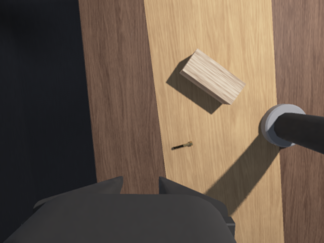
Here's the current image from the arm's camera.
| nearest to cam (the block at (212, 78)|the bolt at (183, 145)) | The block |
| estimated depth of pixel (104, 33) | 15.9 inches |
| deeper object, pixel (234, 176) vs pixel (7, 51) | Pixel (7, 51) |
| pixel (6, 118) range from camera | 49.6 inches |
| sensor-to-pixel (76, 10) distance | 47.0 inches |
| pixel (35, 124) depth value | 50.0 inches |
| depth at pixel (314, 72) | 16.7 inches |
